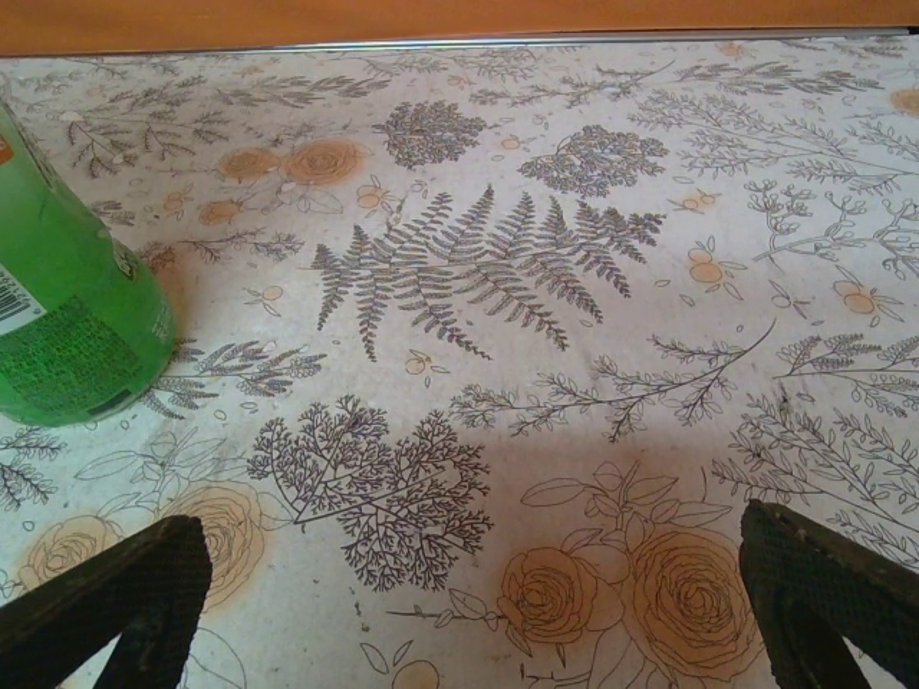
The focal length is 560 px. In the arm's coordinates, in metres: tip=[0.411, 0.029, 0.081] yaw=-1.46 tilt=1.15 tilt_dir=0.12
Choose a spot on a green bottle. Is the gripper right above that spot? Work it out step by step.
Green bottle: at (88, 322)
Where the gripper would land: (481, 635)
Offset right in the picture ≈ -0.121 m
Offset up in the picture ≈ 0.083 m
Picture right, in the arm's axes = (cos(yaw), sin(yaw)) = (cos(-1.46), sin(-1.46)) = (0.111, -0.994)
Picture up, in the arm's axes = (-sin(yaw), cos(yaw)) = (0.994, 0.111)
Move = offset right × picture right + offset up × picture up = -0.121 × (0.111, -0.994) + 0.083 × (0.994, 0.111) = (0.069, 0.129) m
Target = tip + move = (0.411, 0.029) + (0.069, 0.129) = (0.480, 0.158) m
Length of the move = √(0.069² + 0.129²) = 0.146 m
Lined up (within 0.02 m)? 0.146 ≥ 0.02, so no
